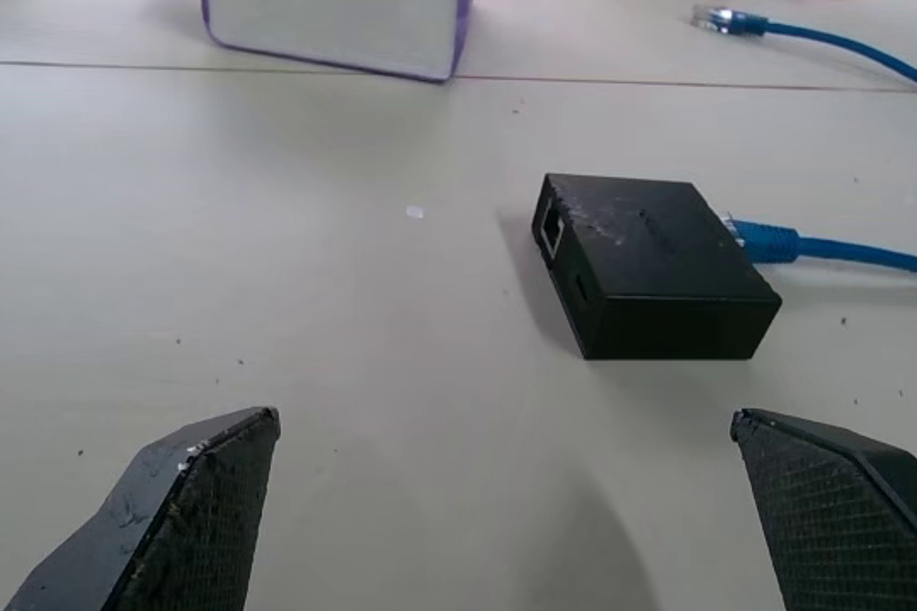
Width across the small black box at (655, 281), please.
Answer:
It measures about 1.9 inches.
